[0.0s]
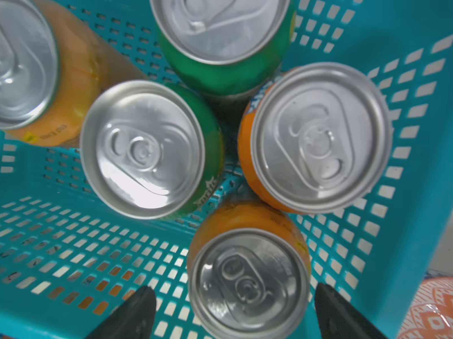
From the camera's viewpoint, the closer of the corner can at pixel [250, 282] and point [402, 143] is the corner can at pixel [250, 282].
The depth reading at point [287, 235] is 3.2 inches.
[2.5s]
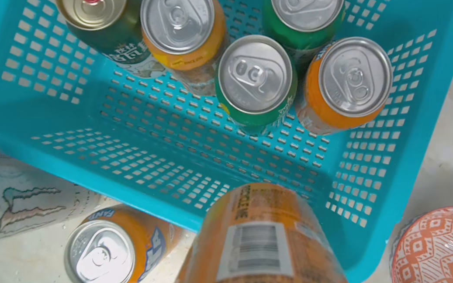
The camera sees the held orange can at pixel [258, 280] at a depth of 2.7 inches.
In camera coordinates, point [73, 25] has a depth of 9.1 inches.
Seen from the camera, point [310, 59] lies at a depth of 9.6 inches.
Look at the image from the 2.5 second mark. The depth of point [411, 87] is 9.1 inches.
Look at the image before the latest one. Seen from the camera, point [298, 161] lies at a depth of 3.0 inches.
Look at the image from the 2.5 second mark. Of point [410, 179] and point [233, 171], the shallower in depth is point [410, 179].
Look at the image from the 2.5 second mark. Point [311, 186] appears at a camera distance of 12.4 inches.
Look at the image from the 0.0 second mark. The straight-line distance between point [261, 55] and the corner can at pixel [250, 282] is 3.5 inches.
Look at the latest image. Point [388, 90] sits 7.9 inches from the camera.
